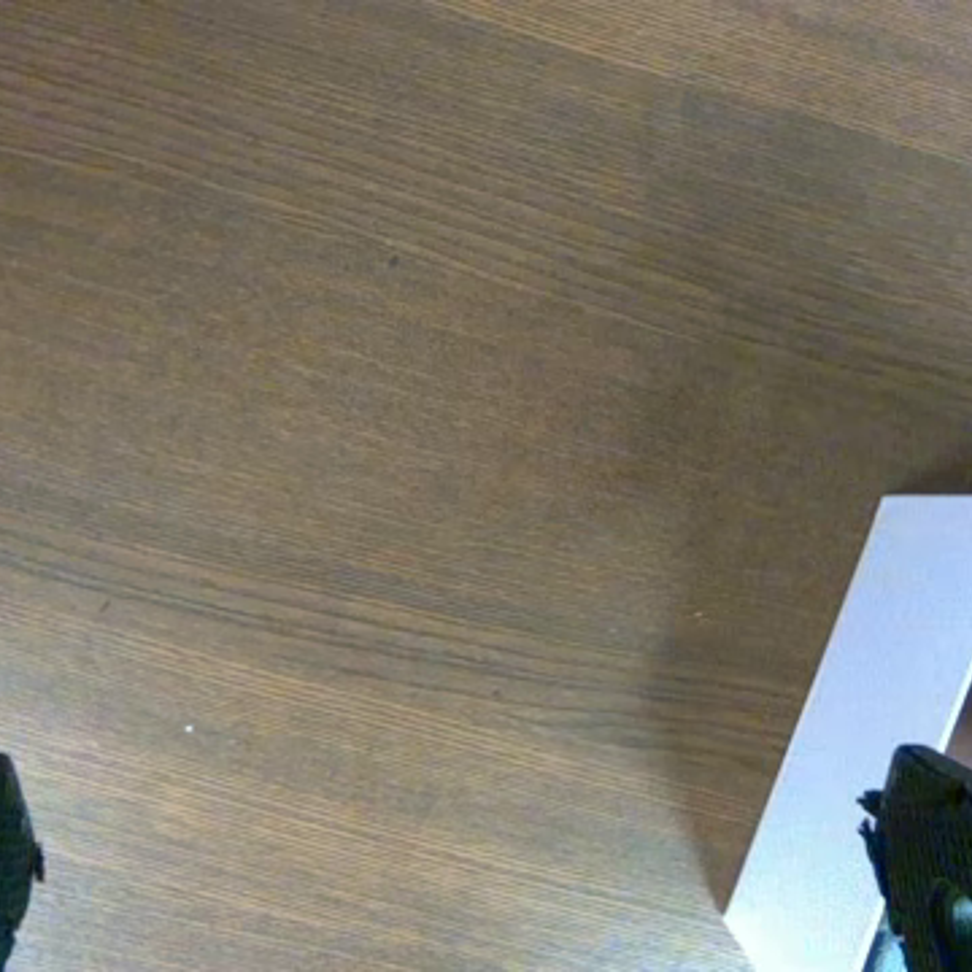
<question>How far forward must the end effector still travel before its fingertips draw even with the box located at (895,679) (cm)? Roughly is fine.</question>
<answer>18 cm ahead.</answer>
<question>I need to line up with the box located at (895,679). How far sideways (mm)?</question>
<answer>About 153 mm to the right, I think.</answer>
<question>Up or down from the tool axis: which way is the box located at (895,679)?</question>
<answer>The gripper should go down.</answer>
